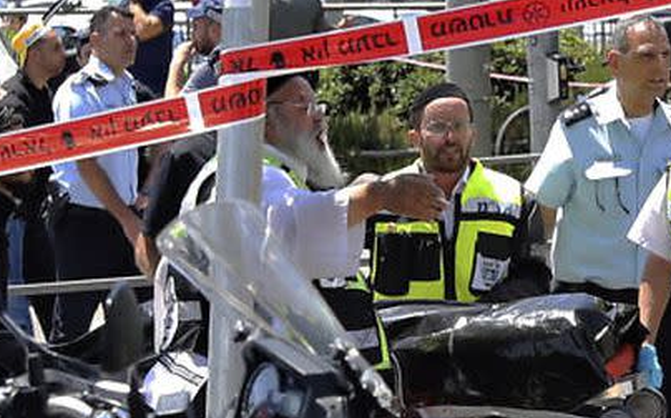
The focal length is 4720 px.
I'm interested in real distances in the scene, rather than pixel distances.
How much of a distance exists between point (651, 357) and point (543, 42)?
1715cm

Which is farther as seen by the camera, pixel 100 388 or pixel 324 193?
pixel 324 193

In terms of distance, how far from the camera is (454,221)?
1398cm

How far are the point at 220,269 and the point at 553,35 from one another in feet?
76.4

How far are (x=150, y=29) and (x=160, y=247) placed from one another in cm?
1993

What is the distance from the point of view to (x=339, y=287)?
12374 millimetres

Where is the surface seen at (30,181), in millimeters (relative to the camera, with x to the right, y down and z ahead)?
(-1226, -110, 19004)

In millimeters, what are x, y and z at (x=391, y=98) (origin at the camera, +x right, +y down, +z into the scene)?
(444, -881, 37661)

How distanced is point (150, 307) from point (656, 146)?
352cm

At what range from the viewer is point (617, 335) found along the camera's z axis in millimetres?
12239

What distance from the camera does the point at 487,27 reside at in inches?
639

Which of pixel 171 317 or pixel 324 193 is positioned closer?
pixel 171 317

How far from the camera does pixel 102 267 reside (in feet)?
67.7

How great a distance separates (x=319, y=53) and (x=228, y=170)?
3.07m

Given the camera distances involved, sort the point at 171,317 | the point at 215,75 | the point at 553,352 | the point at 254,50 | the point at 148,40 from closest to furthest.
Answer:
the point at 171,317 → the point at 553,352 → the point at 254,50 → the point at 215,75 → the point at 148,40

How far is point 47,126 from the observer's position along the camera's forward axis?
18083 millimetres

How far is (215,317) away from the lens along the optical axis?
35.1 feet

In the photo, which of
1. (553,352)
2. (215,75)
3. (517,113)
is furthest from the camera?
(517,113)

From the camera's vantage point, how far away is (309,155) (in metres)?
12.3

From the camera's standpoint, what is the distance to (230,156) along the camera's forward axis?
12.1m

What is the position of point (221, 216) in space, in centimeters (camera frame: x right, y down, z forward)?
(-18, 1, 746)

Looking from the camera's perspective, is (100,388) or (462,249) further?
(462,249)

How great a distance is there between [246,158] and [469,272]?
6.29ft
